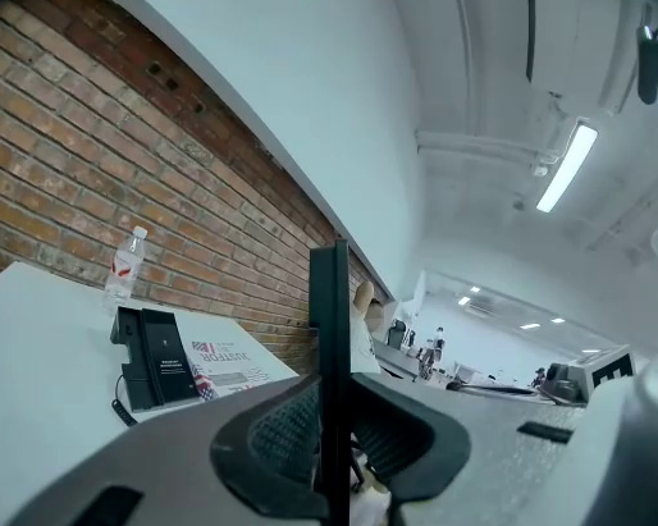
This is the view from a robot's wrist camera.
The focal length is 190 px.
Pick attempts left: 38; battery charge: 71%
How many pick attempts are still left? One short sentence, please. There are 38 pick attempts left.
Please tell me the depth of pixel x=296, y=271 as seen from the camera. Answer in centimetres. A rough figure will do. roughly 109 centimetres
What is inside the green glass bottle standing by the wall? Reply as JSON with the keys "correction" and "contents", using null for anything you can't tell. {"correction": "The bottle is clear, not green.", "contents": null}
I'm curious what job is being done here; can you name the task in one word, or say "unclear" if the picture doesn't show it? Unclear
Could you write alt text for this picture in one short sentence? A wide-angle view of a bright room with a white table beside a brick wall and a dark gripper in the foreground.
